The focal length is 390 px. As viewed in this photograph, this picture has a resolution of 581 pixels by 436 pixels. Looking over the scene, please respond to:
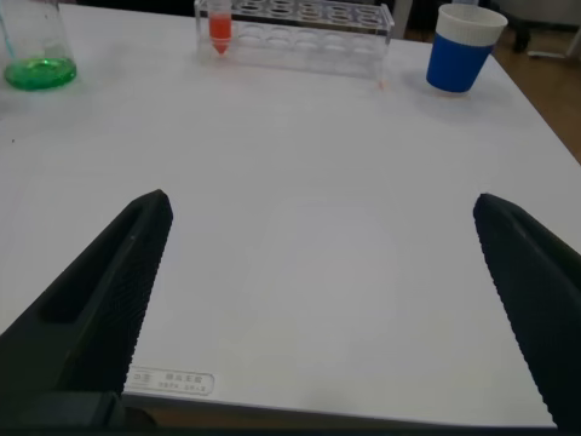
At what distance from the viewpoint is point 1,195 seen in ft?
1.02

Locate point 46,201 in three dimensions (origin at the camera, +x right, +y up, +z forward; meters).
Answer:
(-0.193, 0.013, 0.310)

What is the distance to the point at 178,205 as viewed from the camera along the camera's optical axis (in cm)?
32.0

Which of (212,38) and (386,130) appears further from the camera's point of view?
(212,38)

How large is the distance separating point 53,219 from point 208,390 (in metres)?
0.18

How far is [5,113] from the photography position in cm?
39.5

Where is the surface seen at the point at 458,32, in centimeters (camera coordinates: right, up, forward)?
(19.0, 21.0, 44.3)

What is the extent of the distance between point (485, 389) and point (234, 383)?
0.488 feet

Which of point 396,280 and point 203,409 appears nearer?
point 203,409

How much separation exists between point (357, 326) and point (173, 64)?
413 mm

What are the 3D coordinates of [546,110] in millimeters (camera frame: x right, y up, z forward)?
(1388, 580, 2105)

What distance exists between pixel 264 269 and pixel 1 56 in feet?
1.21

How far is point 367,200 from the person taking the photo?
0.34m

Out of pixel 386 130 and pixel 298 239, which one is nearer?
pixel 298 239

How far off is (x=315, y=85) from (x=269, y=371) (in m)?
0.37

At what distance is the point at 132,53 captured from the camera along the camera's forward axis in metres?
0.52

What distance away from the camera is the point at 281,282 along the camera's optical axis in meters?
0.27

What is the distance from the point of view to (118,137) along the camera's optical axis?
0.38 meters

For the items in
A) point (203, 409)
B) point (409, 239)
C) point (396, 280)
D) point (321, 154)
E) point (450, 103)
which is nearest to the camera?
point (203, 409)

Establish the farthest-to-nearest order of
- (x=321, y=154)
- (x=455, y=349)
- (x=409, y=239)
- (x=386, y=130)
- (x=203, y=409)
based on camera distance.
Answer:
(x=386, y=130)
(x=321, y=154)
(x=409, y=239)
(x=455, y=349)
(x=203, y=409)

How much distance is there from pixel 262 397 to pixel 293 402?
18 millimetres

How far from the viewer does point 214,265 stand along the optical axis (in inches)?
11.00

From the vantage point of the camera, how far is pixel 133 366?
0.22 meters
